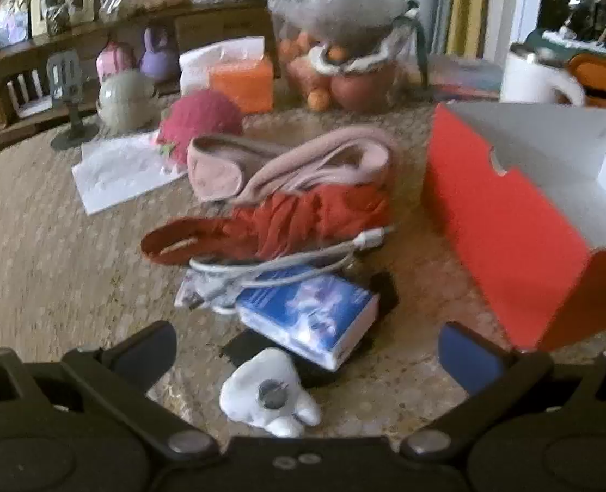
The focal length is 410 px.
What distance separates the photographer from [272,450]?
6.0 centimetres

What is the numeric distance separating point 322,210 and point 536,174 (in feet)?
0.94

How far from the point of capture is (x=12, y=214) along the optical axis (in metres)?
0.40

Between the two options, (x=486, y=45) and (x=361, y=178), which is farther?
(x=486, y=45)

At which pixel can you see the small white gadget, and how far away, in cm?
[269,398], 22.5 cm

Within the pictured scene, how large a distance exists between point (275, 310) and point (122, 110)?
41.7 cm

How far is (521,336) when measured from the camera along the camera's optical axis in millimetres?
259

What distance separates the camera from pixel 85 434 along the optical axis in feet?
0.19

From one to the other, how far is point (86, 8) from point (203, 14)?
62.7 centimetres

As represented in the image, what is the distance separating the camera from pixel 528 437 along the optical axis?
0.06m

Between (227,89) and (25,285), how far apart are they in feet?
1.21

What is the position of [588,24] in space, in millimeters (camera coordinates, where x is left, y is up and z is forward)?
(-2002, 1538, 1996)

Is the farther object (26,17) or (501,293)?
(26,17)

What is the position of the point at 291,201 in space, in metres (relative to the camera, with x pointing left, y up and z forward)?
(0.009, 0.034, 0.307)

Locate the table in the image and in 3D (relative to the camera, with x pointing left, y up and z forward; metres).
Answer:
[20, 251], at (0.297, -0.009, 0.353)

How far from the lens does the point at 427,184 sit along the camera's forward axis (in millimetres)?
379

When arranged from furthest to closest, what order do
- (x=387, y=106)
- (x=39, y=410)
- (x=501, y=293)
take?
(x=387, y=106) > (x=501, y=293) > (x=39, y=410)

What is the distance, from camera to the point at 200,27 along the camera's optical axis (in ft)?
4.72

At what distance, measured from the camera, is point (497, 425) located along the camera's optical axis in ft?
0.20
